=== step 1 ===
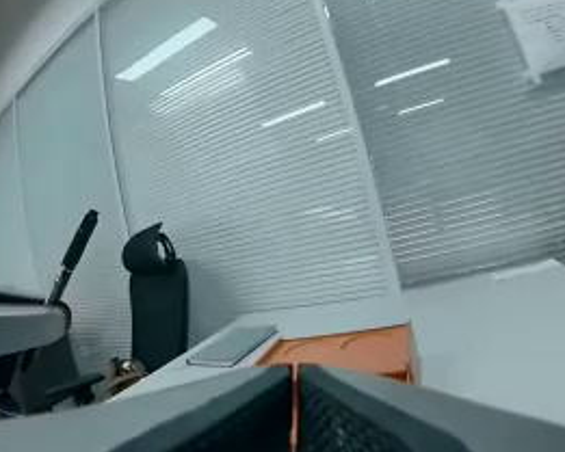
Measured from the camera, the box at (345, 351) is 19.8 inches away.
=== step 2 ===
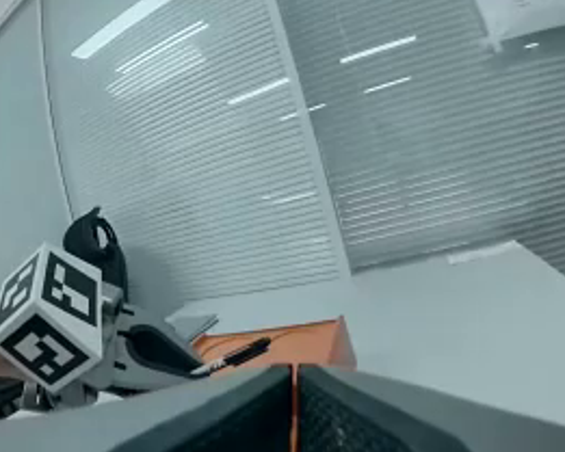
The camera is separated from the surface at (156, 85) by 40.5 inches.
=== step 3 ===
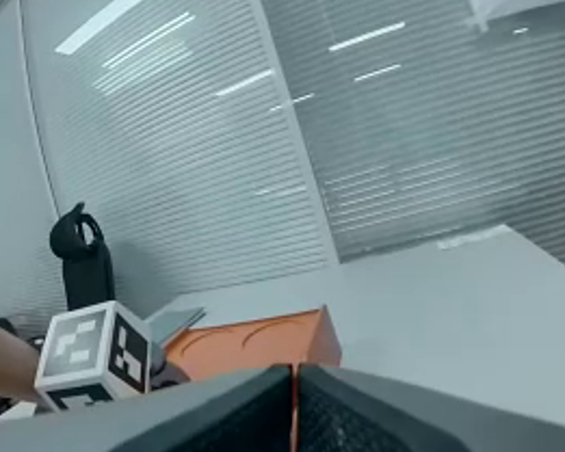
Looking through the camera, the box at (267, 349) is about 15.9 inches away.
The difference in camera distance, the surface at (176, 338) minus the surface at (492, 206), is -9.9 inches.
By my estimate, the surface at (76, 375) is 7.9 inches from the camera.
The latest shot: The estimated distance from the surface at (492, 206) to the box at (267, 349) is 27.2 inches.
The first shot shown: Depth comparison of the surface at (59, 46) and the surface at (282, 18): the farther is the surface at (59, 46).
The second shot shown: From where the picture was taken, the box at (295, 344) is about 17.4 inches away.
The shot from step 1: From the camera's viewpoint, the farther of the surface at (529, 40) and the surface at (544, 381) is the surface at (529, 40).
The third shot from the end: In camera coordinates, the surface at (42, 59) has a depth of 67.0 inches.
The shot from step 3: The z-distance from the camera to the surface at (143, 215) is 43.2 inches.
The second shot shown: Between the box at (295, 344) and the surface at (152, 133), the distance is 36.2 inches.
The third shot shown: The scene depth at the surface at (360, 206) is 34.1 inches.
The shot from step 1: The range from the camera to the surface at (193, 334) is 52.6 inches.
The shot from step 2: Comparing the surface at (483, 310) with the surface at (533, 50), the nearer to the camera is the surface at (483, 310).
